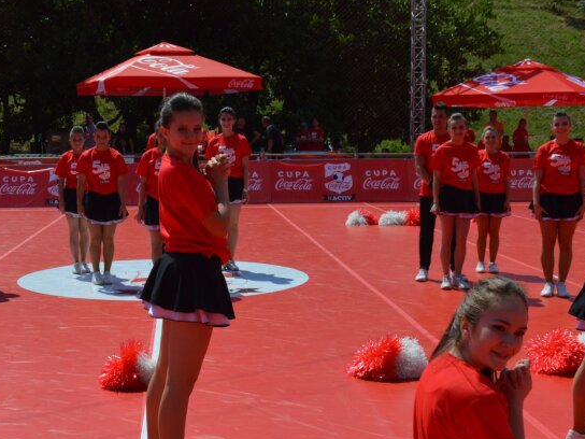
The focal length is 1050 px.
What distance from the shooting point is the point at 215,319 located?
5.04 meters

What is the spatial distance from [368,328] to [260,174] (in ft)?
45.8

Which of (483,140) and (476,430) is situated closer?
(476,430)

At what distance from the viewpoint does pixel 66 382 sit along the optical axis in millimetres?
7392

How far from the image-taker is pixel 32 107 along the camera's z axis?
1236 inches

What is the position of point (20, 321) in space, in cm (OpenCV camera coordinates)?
(-254, 95, 965)

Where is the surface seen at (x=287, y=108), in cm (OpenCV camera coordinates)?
(-18, -336, 3261)

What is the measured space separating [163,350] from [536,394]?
3.29 meters

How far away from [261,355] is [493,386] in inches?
188

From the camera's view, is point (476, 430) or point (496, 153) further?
point (496, 153)

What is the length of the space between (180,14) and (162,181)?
91.9 ft

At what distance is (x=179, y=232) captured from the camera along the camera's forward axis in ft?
16.8

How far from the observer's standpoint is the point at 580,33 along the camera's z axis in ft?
188

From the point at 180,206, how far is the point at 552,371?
396 centimetres

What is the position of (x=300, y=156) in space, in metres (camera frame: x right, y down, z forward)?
(0.15, -1.37, 23.56)

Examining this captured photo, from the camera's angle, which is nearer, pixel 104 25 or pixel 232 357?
pixel 232 357

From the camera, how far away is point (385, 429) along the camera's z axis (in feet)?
21.1

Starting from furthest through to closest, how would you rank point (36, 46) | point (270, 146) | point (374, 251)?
point (36, 46)
point (270, 146)
point (374, 251)

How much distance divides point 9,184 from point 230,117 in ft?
39.3

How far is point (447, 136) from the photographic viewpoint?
474 inches

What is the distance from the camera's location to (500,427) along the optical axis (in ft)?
11.6

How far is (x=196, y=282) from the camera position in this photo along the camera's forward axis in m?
5.05

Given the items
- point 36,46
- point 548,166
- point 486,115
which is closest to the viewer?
point 548,166
